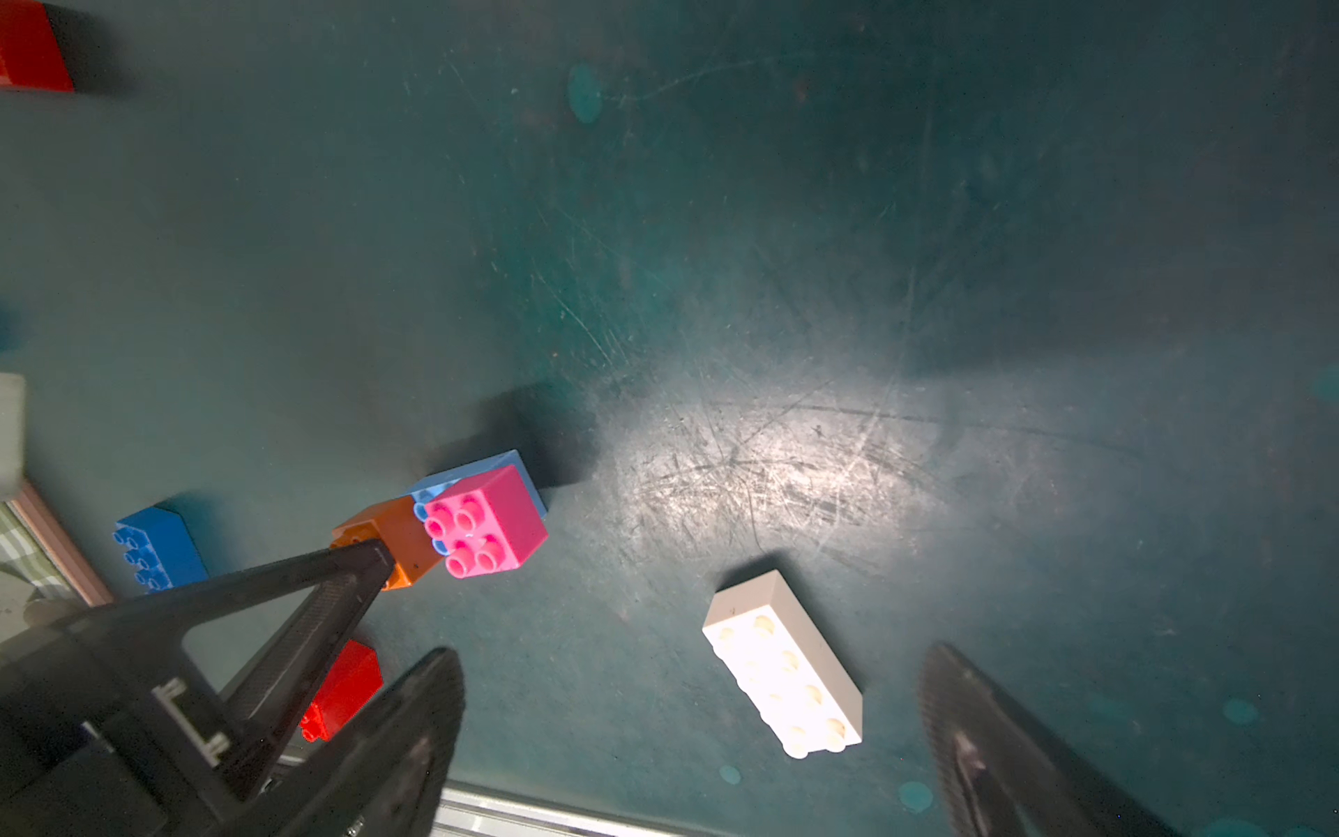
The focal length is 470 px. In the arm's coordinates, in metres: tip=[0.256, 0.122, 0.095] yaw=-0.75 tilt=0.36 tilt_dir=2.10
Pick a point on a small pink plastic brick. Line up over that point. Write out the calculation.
Small pink plastic brick: pixel (485, 521)
Going straight down, the gripper lands at: (759, 475)
Error right in the picture ≈ -0.093 m
Error up in the picture ≈ -0.015 m
Picture right, in the arm's axes = (cos(yaw), sin(yaw)) = (cos(-0.75), sin(-0.75)) = (0.732, -0.682)
Picture up, in the arm's axes = (-sin(yaw), cos(yaw)) = (0.682, 0.732)
Move = error right × picture right + error up × picture up = -0.093 × (0.732, -0.682) + (-0.015) × (0.682, 0.732) = (-0.078, 0.052) m
Target = tip + move = (0.256, 0.122) + (-0.078, 0.052) = (0.178, 0.174) m
Length of the move = √((-0.078)² + 0.052²) = 0.094 m
Lined up before moving (within 0.02 m)? 0.094 ≥ 0.02, so no
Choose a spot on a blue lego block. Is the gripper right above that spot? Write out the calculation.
Blue lego block: pixel (150, 533)
Going straight down, the gripper lands at: (759, 475)
Error right in the picture ≈ -0.410 m
Error up in the picture ≈ -0.109 m
Picture right, in the arm's axes = (cos(yaw), sin(yaw)) = (cos(-0.75), sin(-0.75)) = (0.732, -0.682)
Picture up, in the arm's axes = (-sin(yaw), cos(yaw)) = (0.682, 0.732)
Move = error right × picture right + error up × picture up = -0.410 × (0.732, -0.682) + (-0.109) × (0.682, 0.732) = (-0.374, 0.200) m
Target = tip + move = (0.256, 0.122) + (-0.374, 0.200) = (-0.118, 0.322) m
Length of the move = √((-0.374)² + 0.200²) = 0.424 m
Lined up (within 0.02 m)? 0.424 ≥ 0.02, so no
